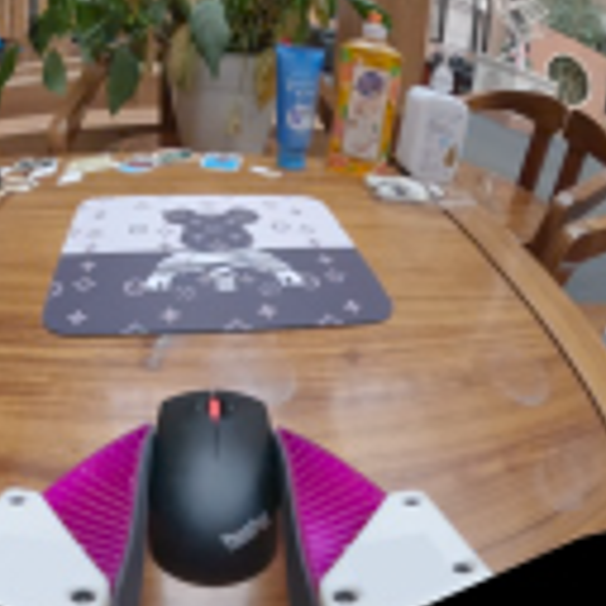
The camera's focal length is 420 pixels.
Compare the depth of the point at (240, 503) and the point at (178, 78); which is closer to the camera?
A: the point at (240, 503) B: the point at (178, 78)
A: the point at (240, 503)
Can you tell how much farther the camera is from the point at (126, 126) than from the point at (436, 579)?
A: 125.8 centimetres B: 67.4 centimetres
A: 125.8 centimetres
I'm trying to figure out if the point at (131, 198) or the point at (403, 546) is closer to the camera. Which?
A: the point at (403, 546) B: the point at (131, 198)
A: the point at (403, 546)
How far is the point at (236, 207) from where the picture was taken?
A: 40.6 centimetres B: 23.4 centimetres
A: 40.6 centimetres
